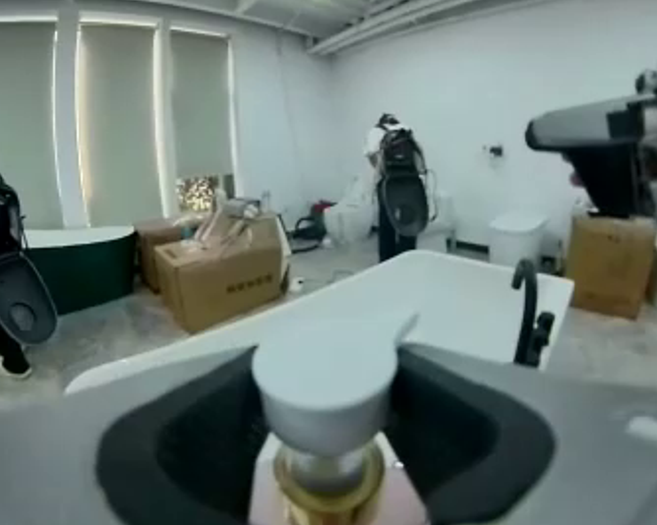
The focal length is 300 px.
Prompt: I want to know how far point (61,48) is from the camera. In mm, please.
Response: Approximately 1670 millimeters.

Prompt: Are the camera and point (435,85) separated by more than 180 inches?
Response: no

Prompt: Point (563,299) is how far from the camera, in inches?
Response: It's about 37.4 inches away.

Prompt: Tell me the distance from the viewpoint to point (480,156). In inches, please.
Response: Looks like 108.8 inches.

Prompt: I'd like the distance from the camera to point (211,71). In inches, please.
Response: About 108.6 inches from the camera.

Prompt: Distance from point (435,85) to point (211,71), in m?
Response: Straight line: 2.572 meters.

